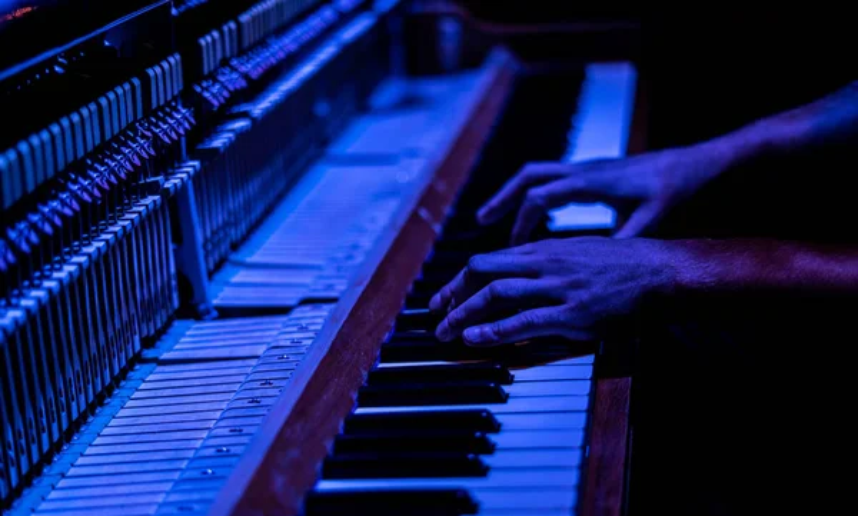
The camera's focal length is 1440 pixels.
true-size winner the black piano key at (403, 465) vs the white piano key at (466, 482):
the white piano key
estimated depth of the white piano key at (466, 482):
0.78 m
